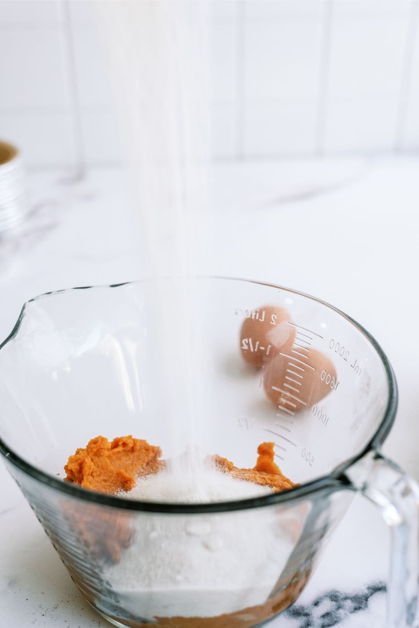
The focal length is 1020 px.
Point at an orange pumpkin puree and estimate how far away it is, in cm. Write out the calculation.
Pixel: (112, 463)
Endpoints: (65, 471), (161, 454)
Size in the image = √((161 - 65)² + (471 - 454)²) = 97 px
Actual size ≈ 6.0 cm
Depth = focal length × actual size / size in the image = 1020 × 6.0 / 97 = 63.1 cm
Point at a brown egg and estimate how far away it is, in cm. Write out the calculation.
Pixel: (299, 378)
Endpoints: (264, 387), (335, 369)
Size in the image = √((335 - 264)² + (387 - 369)²) = 73 px
Actual size ≈ 4.9 cm
Depth = focal length × actual size / size in the image = 1020 × 4.9 / 73 = 68.5 cm
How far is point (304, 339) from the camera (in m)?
0.664
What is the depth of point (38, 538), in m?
0.657
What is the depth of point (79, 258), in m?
0.998
